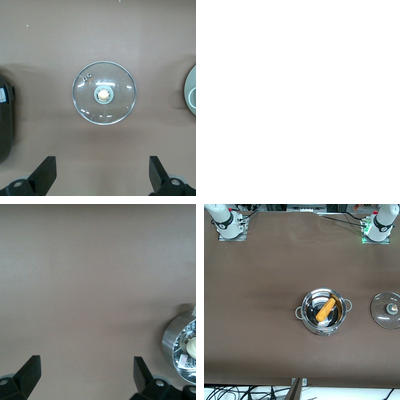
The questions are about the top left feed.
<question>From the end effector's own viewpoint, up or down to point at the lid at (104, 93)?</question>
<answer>Up.</answer>
